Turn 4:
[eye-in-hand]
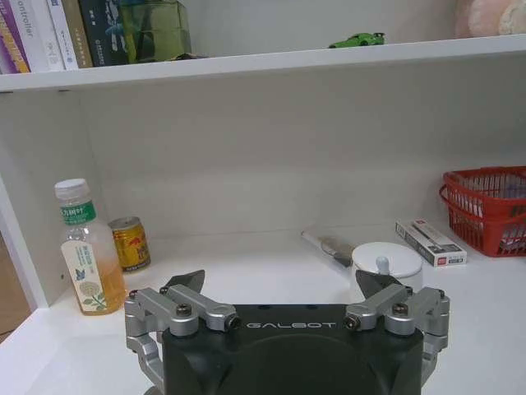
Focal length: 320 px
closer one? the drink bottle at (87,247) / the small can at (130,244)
The drink bottle

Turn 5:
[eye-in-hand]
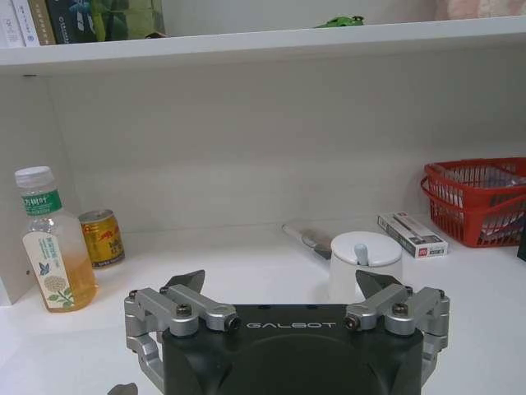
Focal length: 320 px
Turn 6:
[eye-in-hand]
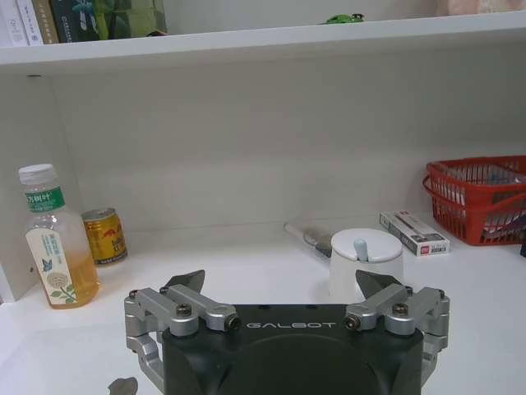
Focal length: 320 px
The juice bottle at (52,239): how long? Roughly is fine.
Around 0.21 m

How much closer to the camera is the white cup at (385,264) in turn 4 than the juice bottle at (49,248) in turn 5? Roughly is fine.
0.06 m

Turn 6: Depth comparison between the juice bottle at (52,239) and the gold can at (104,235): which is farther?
The gold can

